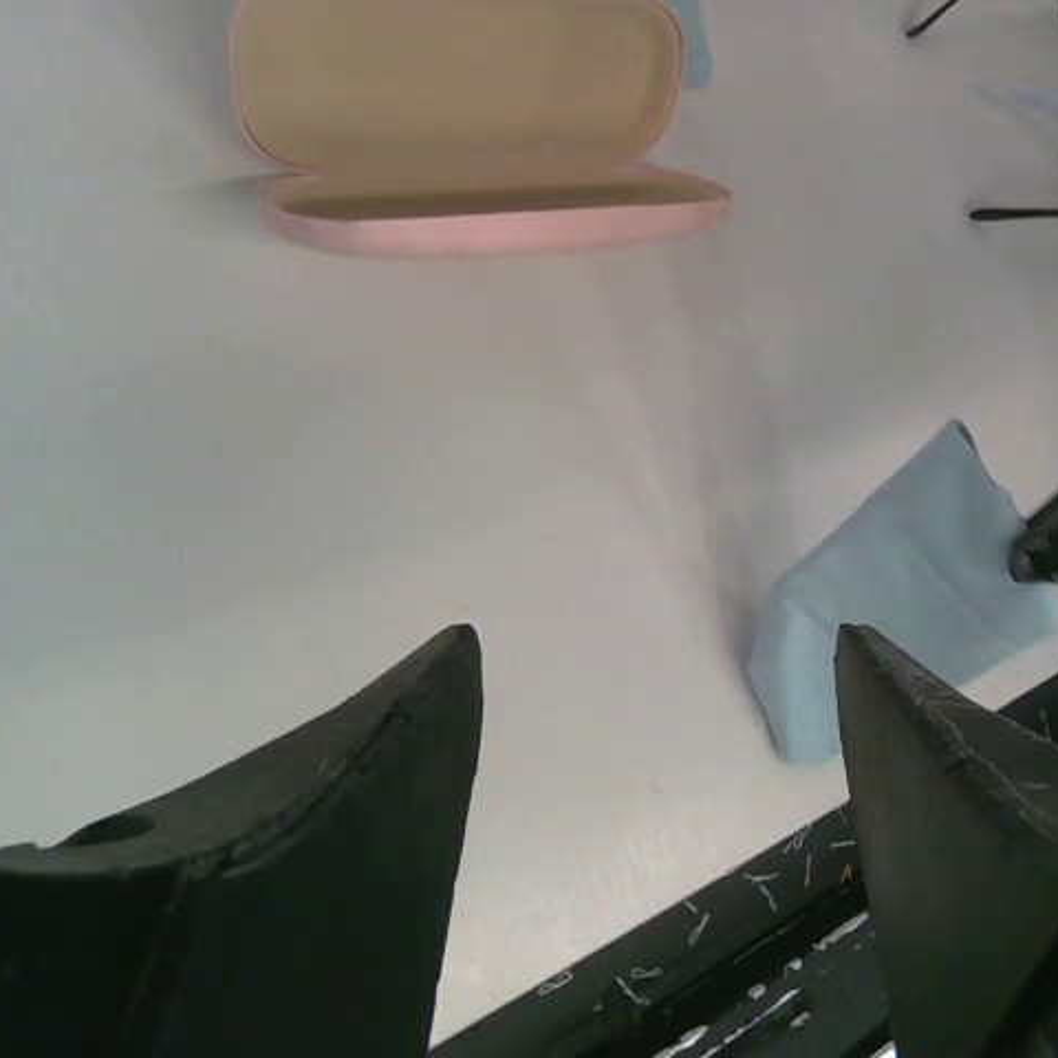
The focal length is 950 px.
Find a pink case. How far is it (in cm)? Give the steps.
Pixel: (459, 120)
Edges: (245, 127), (664, 127)
Apparent span = 664 - 245 = 419 px
Real span ≈ 15.1 cm
Depth = focal length × real span / apparent span = 950 × 15.1 / 419 = 34.2 cm
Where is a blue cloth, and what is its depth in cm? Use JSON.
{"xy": [907, 571], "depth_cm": 30.9}
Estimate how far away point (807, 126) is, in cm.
42.9
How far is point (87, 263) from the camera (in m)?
0.274
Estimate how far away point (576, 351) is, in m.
0.349
